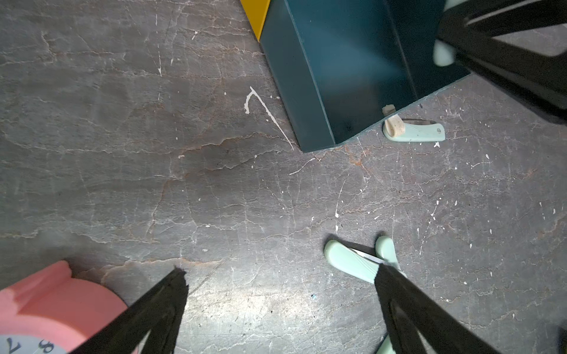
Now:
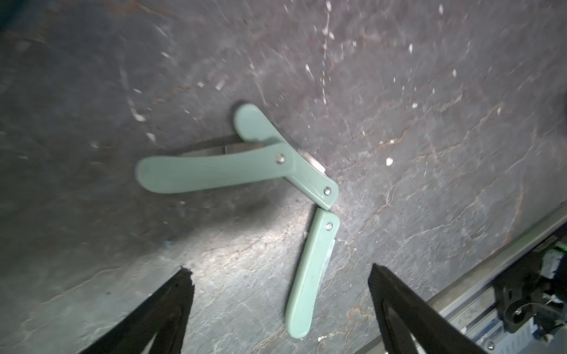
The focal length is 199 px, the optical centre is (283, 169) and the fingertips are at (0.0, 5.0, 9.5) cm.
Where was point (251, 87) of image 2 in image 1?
[389, 226]
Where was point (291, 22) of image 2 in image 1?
[418, 202]
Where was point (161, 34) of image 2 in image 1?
[363, 180]
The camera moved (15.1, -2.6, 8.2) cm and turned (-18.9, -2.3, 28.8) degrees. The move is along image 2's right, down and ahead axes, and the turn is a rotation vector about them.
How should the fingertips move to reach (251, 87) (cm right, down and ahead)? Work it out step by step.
Same point in image 1: (389, 226)
Lens distortion: small
Corrected for the turn = (389, 226) rotated by (18.9, 2.3, -28.8) degrees = (398, 101)
Parallax in x = 398 − 251 = 147 px
Pixels from centre = 398 − 283 = 115 px
Depth = (focal length × move right − pixels from centre × move ahead) / parallax = (199 × 15.1 − 115 × 8.2) / 147 = (3004.9 − 943) / 147 = 2061.9 / 147 = 14.0 cm
Right of the camera ≈ -2.2 cm
Down from the camera ≈ -5.4 cm
Offset = (right, down, depth) − fingertips = (-2.2, -5.4, 14.0) − (0.0, 5.0, 9.5) = (-2.2, -10.4, 4.5) cm
Is that point where the fingertips would close? no
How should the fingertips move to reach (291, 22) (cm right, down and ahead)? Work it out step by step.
Same point in image 1: (418, 202)
Lens distortion: small
Corrected for the turn = (418, 202) rotated by (18.9, 2.3, -28.8) degrees = (420, 60)
Parallax in x = 420 − 291 = 129 px
Pixels from centre = 420 − 283 = 137 px
Depth = (focal length × move right − pixels from centre × move ahead) / parallax = (199 × 15.1 − 137 × 8.2) / 129 = (3004.9 − 1123.4) / 129 = 1881.5 / 129 = 14.6 cm
Right of the camera ≈ 0.7 cm
Down from the camera ≈ -10.1 cm
Offset = (right, down, depth) − fingertips = (0.7, -10.1, 14.6) − (0.0, 5.0, 9.5) = (0.7, -15.1, 5.1) cm
Is that point where the fingertips would close? no
